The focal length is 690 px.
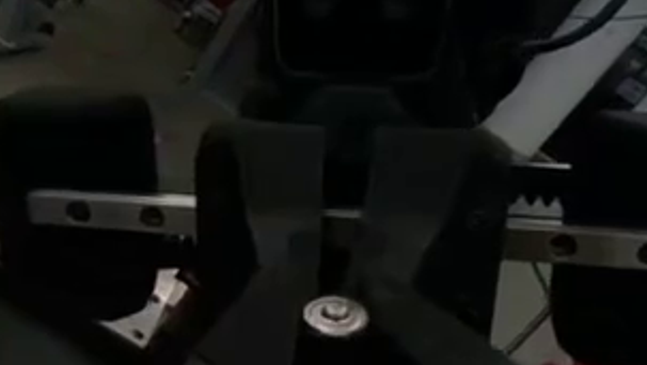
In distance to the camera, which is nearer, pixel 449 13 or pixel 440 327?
pixel 440 327

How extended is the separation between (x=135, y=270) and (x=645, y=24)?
4.784 meters

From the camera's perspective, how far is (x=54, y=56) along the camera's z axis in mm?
2762

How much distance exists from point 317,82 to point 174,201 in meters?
0.049

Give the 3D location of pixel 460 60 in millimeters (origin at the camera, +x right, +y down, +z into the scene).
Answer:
(36, -33, 190)

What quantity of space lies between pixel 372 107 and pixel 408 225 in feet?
0.145

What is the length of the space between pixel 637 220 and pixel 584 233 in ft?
0.047

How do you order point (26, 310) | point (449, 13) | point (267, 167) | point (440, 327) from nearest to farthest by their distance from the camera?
point (440, 327)
point (267, 167)
point (449, 13)
point (26, 310)

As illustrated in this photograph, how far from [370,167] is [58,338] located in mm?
432

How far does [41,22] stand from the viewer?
9.634 feet

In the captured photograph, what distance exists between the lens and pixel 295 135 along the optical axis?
0.162 metres

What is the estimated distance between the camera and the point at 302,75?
0.183 metres

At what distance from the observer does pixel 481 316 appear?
0.154 m

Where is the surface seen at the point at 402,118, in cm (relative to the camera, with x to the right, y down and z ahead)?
(2.0, -1.7, 18.2)

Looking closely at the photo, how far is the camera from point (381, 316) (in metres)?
0.087

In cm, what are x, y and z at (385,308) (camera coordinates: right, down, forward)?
(0.8, 1.6, 8.9)

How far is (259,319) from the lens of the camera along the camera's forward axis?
8.3 centimetres

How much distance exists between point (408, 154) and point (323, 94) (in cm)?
3.3

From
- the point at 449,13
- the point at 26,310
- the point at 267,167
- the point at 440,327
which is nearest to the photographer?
the point at 440,327

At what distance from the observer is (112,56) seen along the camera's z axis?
306.8 cm

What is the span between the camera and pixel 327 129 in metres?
0.172
